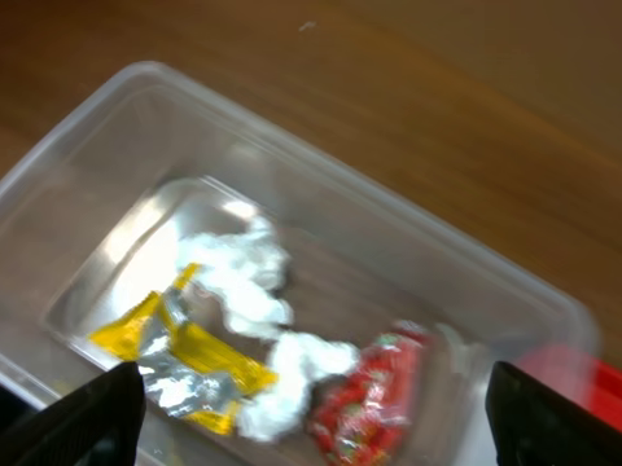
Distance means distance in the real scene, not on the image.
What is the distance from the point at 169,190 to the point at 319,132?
137 millimetres

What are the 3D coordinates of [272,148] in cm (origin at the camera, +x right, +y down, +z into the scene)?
(-2.3, -5.3, 26.2)

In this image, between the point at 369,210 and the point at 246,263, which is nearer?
the point at 369,210

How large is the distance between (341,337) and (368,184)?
124mm

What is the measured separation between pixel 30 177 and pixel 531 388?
259 millimetres

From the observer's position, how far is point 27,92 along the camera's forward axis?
35.7 cm

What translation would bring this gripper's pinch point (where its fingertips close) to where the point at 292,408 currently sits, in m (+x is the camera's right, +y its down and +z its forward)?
(-0.012, 0.074, 0.164)

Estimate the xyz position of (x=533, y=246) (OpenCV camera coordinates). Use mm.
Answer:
(190, 12, 353)

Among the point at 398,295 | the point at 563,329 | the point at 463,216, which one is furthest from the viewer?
the point at 463,216

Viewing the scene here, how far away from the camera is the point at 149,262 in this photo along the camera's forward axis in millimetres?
316

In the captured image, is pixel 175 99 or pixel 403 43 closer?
pixel 175 99

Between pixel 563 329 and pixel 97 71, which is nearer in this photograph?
pixel 563 329

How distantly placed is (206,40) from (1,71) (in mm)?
175

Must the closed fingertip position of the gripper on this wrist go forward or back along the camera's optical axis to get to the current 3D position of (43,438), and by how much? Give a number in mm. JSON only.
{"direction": "back", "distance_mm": 32}

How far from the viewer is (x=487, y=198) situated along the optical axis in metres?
0.365

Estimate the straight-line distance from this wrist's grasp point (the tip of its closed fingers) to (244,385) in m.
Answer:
0.183

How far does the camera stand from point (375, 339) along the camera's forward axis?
0.312m

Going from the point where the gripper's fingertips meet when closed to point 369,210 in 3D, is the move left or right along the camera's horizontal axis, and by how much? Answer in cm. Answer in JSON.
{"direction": "right", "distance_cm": 3.6}

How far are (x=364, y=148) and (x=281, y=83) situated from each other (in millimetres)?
98

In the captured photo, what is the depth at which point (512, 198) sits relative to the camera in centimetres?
36.7

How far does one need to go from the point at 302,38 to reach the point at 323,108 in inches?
3.20

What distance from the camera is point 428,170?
0.369 meters

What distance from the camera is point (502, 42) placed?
0.361 meters

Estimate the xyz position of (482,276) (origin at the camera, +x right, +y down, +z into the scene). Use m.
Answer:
(0.105, 0.027, 0.254)

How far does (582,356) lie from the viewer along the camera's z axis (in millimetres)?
221

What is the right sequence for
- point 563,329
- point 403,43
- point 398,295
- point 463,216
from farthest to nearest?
point 403,43 → point 463,216 → point 398,295 → point 563,329

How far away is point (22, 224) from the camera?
0.247 metres
